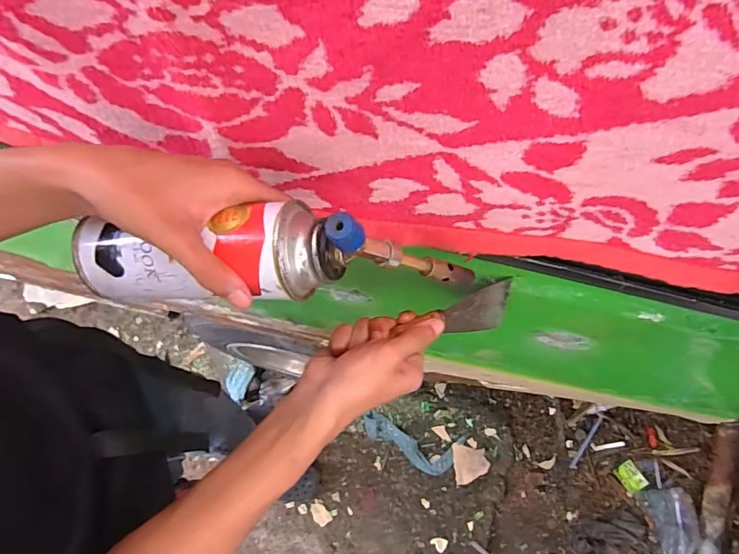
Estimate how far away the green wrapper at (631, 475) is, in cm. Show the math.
Edges: (620, 463), (640, 491)
Real span ≈ 9.7 cm
Span in pixels = sqrt((640 - 620)^2 + (491 - 463)^2) = 34 px
Focal length ≈ 480 px
Distance = focal length * real span / span in pixels = 480 * 9.7 / 34 = 136.9 cm
